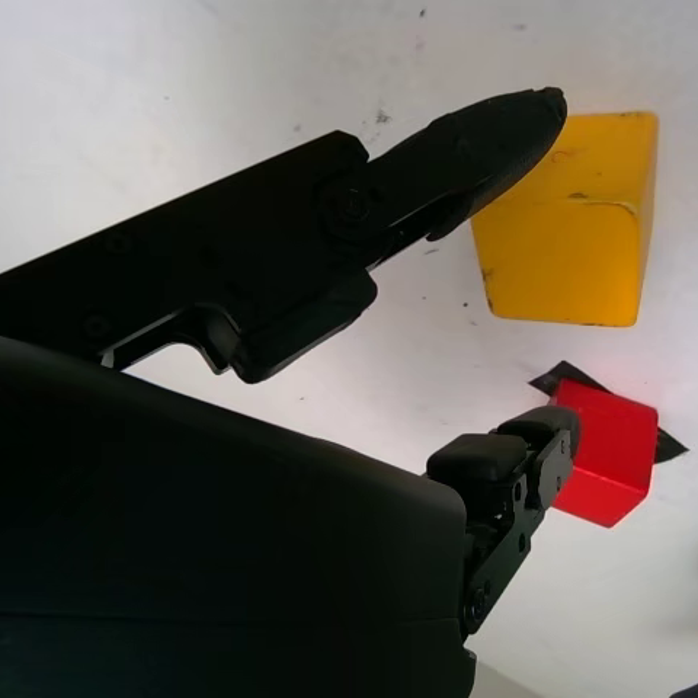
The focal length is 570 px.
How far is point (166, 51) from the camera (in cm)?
22.0
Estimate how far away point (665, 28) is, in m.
0.15
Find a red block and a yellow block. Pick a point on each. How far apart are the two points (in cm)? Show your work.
Red block: at (612, 466), depth ≈ 25.1 cm
Yellow block: at (564, 240), depth ≈ 15.6 cm
Difference across the image ≈ 9.3 cm
Depth difference = 25.1 − 15.6 = 9.5 cm
Straight-line distance = √(difference across the image² + depth difference²) = √(9.3² + 9.5²) = 13.3 cm
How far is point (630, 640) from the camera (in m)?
0.52
